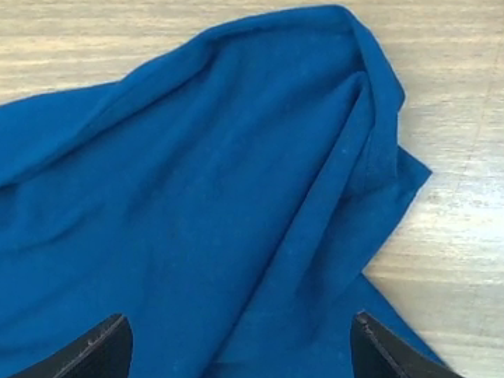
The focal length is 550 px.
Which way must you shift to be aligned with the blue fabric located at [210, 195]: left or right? Left
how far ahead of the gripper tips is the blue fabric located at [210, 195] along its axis Around 10.9 cm
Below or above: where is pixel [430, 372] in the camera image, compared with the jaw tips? Below
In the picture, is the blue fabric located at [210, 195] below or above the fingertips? Above
